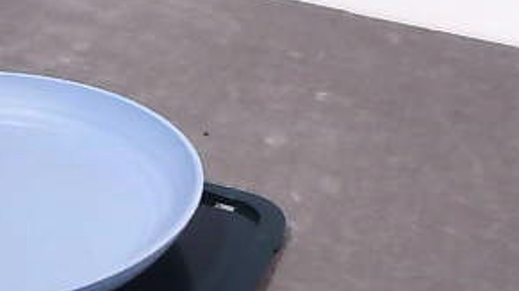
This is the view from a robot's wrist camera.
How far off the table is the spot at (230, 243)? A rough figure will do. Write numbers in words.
Zero centimetres.
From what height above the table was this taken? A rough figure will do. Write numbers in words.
Twenty-one centimetres.
